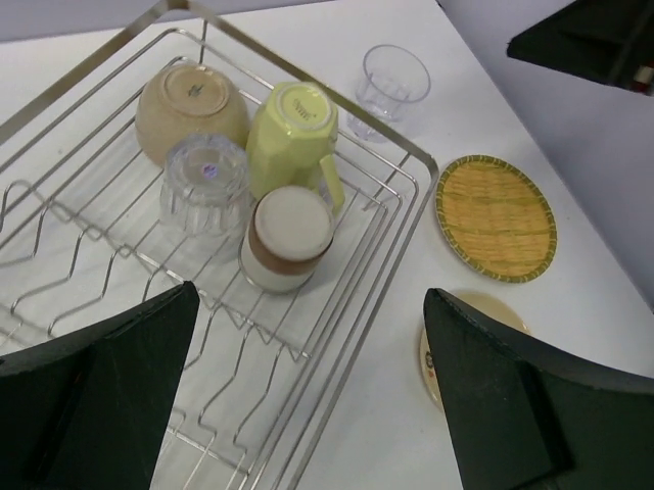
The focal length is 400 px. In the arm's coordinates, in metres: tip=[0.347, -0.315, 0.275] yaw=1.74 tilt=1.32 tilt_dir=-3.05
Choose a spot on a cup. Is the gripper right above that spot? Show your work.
Cup: at (289, 235)
Going straight down, the gripper lands at: (238, 373)
Error right in the picture: about 0.019 m
Error up in the picture: about 0.095 m
Picture right, in the arm's axes = (cos(yaw), sin(yaw)) = (cos(1.74), sin(1.74)) = (-0.168, 0.986)
Picture up, in the arm's axes = (-sin(yaw), cos(yaw)) = (-0.986, -0.168)
Move = error right * picture right + error up * picture up = 0.019 * (-0.168, 0.986) + 0.095 * (-0.986, -0.168) = (-0.097, 0.003) m
Goal = tip + move = (0.347, -0.315) + (-0.097, 0.003) = (0.250, -0.312) m
Length of the move = sqrt((-0.097)^2 + 0.003^2) = 0.097 m
Lined up (within 0.02 m)? 0.097 >= 0.02, so no
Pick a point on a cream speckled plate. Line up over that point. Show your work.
Cream speckled plate: at (498, 310)
Going straight down, the gripper lands at: (238, 373)
Error right in the picture: about 0.291 m
Error up in the picture: about 0.084 m
Picture right, in the arm's axes = (cos(yaw), sin(yaw)) = (cos(1.74), sin(1.74)) = (-0.168, 0.986)
Picture up, in the arm's axes = (-sin(yaw), cos(yaw)) = (-0.986, -0.168)
Move = error right * picture right + error up * picture up = 0.291 * (-0.168, 0.986) + 0.084 * (-0.986, -0.168) = (-0.132, 0.273) m
Goal = tip + move = (0.347, -0.315) + (-0.132, 0.273) = (0.215, -0.042) m
Length of the move = sqrt((-0.132)^2 + 0.273^2) = 0.303 m
Lined up already (within 0.02 m)? 0.303 >= 0.02, so no
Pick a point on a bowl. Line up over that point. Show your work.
Bowl: at (189, 99)
Going straight down, the gripper lands at: (238, 373)
Error right in the picture: about -0.077 m
Error up in the picture: about 0.225 m
Picture right, in the arm's axes = (cos(yaw), sin(yaw)) = (cos(1.74), sin(1.74)) = (-0.168, 0.986)
Picture up, in the arm's axes = (-sin(yaw), cos(yaw)) = (-0.986, -0.168)
Move = error right * picture right + error up * picture up = -0.077 * (-0.168, 0.986) + 0.225 * (-0.986, -0.168) = (-0.209, -0.114) m
Goal = tip + move = (0.347, -0.315) + (-0.209, -0.114) = (0.138, -0.429) m
Length of the move = sqrt((-0.209)^2 + (-0.114)^2) = 0.238 m
Lined up already (within 0.02 m)? 0.238 >= 0.02, so no
